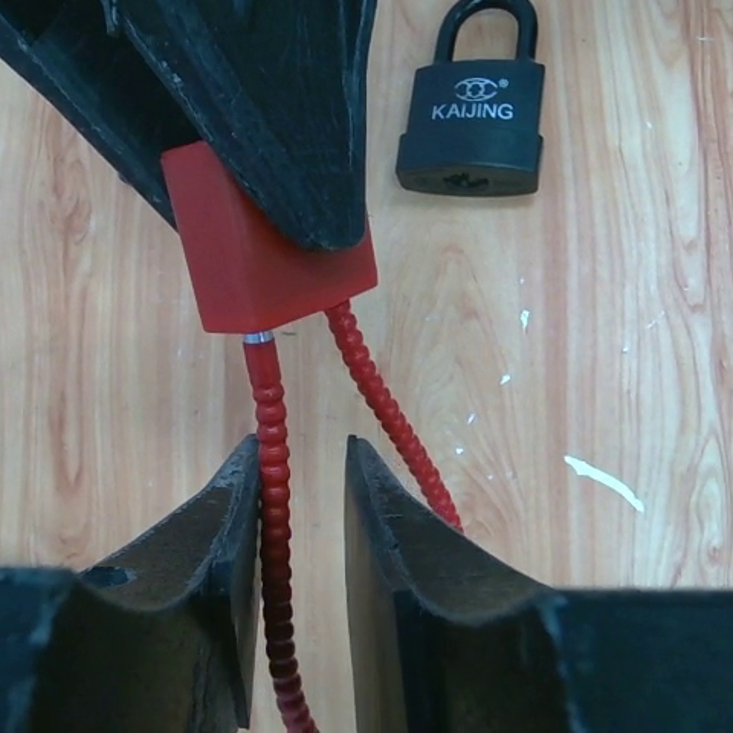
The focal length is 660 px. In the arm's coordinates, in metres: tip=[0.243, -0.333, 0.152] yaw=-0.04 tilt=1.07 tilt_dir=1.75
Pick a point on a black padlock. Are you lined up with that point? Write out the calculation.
Black padlock: pixel (471, 141)
Spot straight below the gripper: (427, 459)
Error right in the image ≈ 0.025 m
Error up in the image ≈ 0.123 m
Image right, in the arm's axes = (cos(yaw), sin(yaw)) = (cos(-0.04), sin(-0.04)) = (0.999, -0.040)
Image up, in the arm's axes = (-sin(yaw), cos(yaw)) = (0.040, 0.999)
Move = error right * image right + error up * image up = 0.025 * (0.999, -0.040) + 0.123 * (0.040, 0.999) = (0.030, 0.122) m
New position = tip + move = (0.243, -0.333) + (0.030, 0.122) = (0.273, -0.211) m
Length of the move = sqrt(0.030^2 + 0.122^2) = 0.126 m
Lined up (within 0.02 m)? 0.126 >= 0.02, so no
